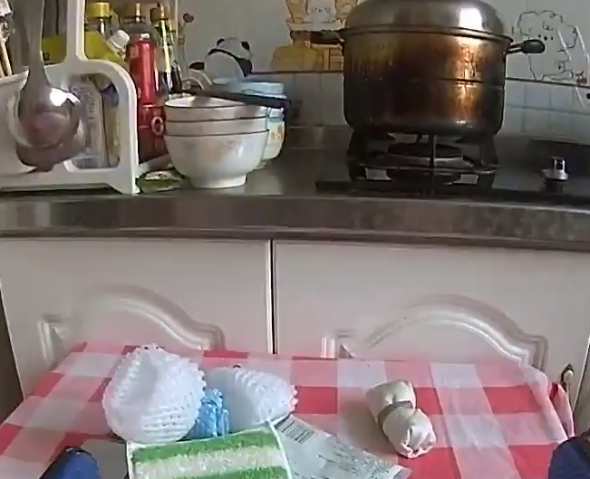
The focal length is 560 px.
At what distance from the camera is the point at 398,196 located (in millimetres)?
600

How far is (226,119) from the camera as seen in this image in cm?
63.0

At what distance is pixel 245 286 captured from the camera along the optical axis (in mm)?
668

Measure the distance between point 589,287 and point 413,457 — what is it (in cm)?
32.3

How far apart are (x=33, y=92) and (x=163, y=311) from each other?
1.037 feet

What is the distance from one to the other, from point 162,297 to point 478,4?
593mm

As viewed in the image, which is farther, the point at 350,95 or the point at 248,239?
the point at 350,95

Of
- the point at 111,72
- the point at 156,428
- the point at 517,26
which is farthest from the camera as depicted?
the point at 517,26

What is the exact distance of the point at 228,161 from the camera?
65.0 centimetres

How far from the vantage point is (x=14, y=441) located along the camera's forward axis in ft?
1.612

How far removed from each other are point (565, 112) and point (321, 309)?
2.452ft

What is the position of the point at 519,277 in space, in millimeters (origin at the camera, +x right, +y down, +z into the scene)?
(267, 42, 622)

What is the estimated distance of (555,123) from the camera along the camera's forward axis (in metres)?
1.058

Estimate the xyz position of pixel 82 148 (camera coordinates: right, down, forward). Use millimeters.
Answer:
(-265, -117, 651)

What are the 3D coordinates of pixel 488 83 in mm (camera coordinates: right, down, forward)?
(275, -229, 746)

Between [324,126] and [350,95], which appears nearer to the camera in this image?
[350,95]

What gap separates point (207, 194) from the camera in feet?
2.074

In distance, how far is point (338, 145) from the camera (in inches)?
40.84

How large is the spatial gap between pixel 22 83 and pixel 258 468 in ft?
1.597

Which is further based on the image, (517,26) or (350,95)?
(517,26)

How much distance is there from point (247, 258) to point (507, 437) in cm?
35.7

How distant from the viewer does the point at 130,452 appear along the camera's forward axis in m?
0.406

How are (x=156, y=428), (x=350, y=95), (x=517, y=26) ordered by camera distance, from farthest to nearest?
(x=517, y=26) → (x=350, y=95) → (x=156, y=428)
